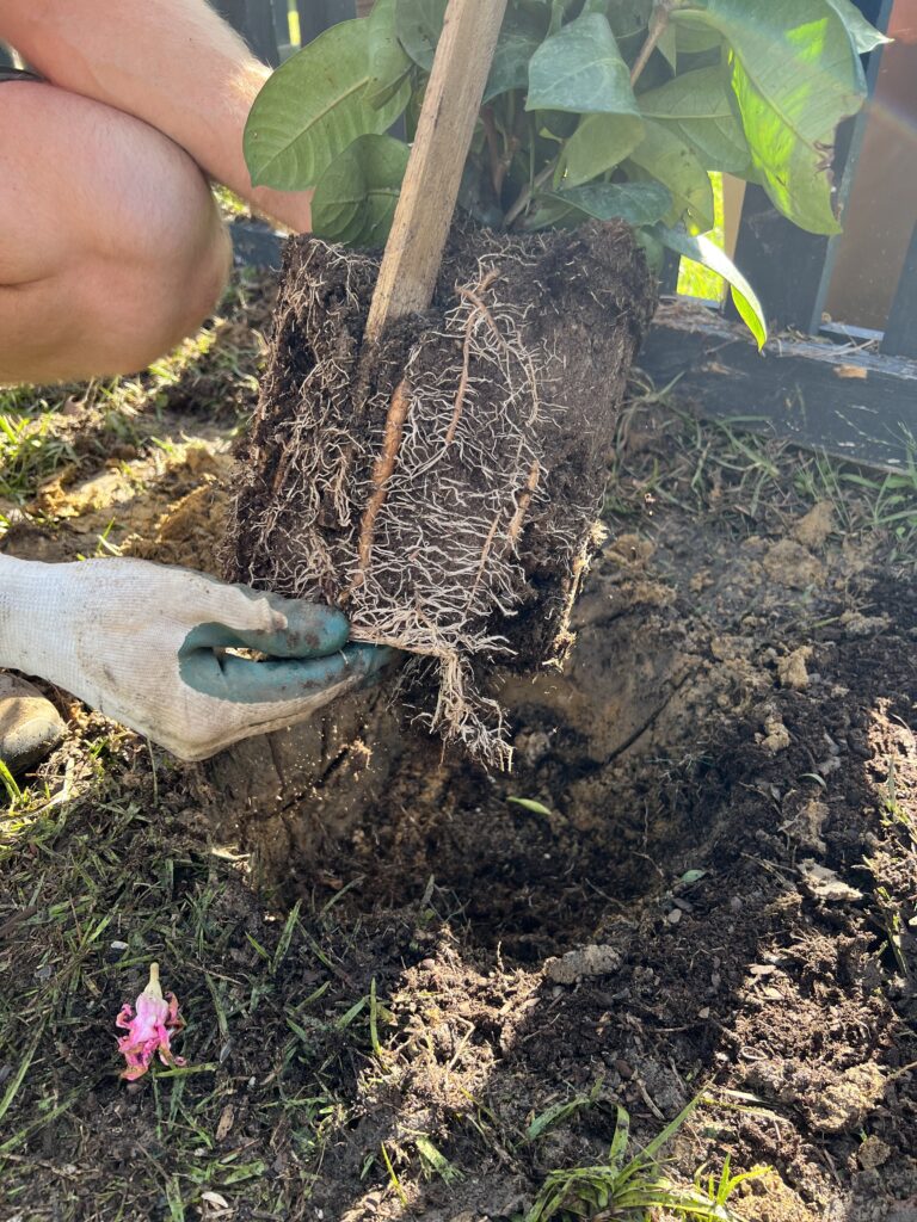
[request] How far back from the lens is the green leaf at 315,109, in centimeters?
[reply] 66.8
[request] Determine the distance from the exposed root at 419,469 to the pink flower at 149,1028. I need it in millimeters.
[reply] 284
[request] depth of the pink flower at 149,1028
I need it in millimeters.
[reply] 597
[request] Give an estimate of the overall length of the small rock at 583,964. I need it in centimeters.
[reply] 3.7
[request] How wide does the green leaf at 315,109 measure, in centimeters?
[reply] 5.2
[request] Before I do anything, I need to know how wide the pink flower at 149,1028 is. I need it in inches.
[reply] 1.1
